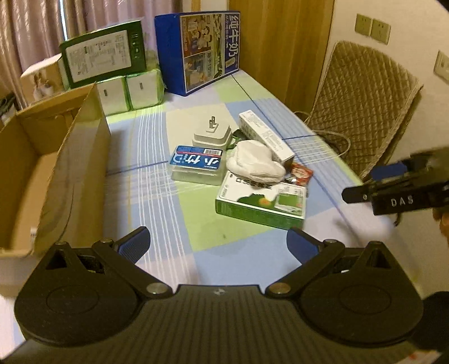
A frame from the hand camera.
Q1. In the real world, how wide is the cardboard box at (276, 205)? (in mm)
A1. 54mm.

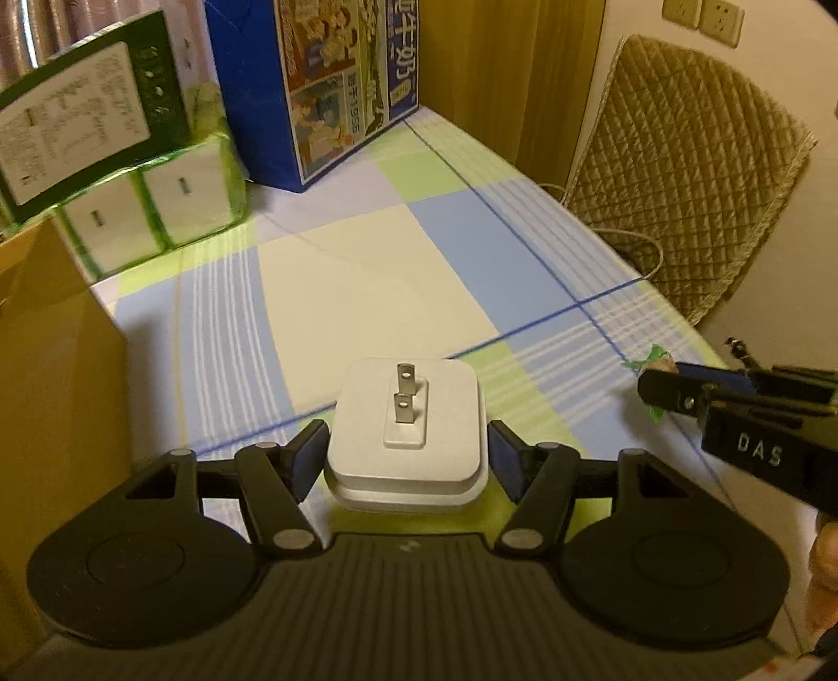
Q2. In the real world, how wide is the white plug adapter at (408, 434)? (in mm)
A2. 55mm.

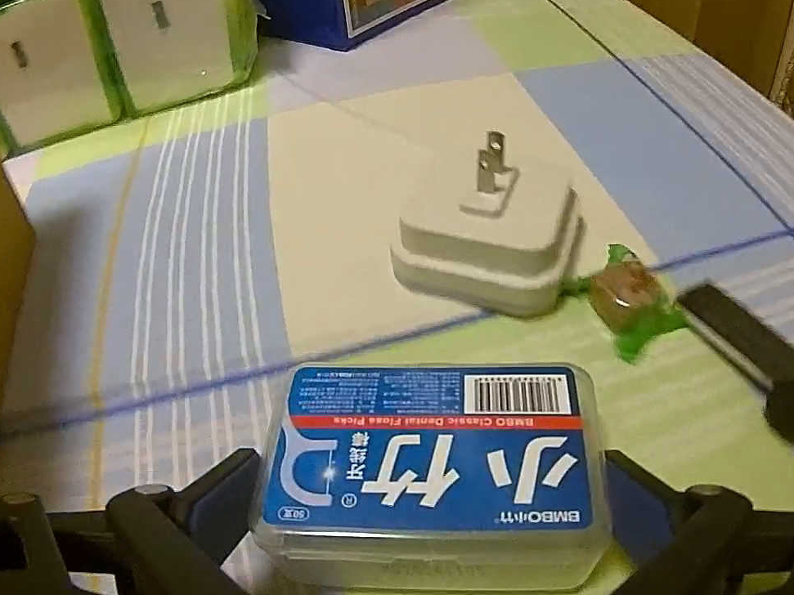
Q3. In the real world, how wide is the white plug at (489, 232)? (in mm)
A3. 62mm.

